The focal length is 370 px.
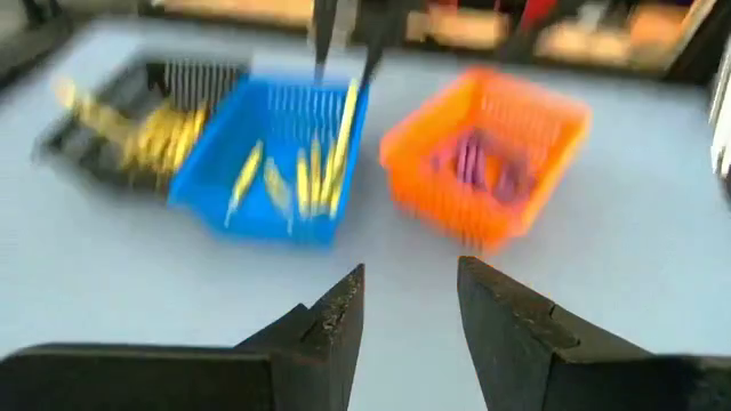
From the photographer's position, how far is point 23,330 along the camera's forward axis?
0.227 meters

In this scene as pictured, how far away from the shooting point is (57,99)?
0.381 metres

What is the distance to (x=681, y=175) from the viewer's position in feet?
1.136

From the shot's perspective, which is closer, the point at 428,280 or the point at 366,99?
the point at 428,280

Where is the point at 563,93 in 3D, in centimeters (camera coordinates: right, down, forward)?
(22.3, -13.3, 42.1)

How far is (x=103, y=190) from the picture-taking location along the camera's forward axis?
285 mm

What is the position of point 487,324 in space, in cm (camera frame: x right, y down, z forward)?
(2.6, 2.5, 8.0)

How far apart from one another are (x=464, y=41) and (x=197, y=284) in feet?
1.353

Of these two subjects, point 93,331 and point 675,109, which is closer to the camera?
point 93,331

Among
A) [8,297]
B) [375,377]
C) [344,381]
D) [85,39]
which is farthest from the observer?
[85,39]

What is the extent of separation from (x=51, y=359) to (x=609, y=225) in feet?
1.162

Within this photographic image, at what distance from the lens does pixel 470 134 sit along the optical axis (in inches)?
14.18

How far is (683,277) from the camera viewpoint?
27.5 centimetres

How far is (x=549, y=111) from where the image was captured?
1.040 feet

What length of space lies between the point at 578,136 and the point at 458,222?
4.96 inches

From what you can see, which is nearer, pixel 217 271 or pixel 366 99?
pixel 217 271

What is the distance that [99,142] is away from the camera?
0.987 feet

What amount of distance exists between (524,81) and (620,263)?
0.792 feet

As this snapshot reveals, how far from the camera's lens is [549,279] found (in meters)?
0.270

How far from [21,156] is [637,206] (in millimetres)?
546

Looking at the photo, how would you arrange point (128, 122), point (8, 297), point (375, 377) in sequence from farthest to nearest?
point (128, 122), point (8, 297), point (375, 377)

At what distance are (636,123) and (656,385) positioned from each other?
45.2 centimetres

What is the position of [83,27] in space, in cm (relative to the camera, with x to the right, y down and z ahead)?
(-37.0, -23.6, 47.5)
